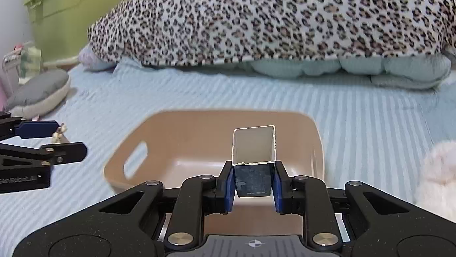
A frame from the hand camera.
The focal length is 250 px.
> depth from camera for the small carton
4.6 inches
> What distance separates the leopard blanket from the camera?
26.1 inches
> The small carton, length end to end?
1.4 inches
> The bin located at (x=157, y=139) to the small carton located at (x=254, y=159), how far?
14.4 inches
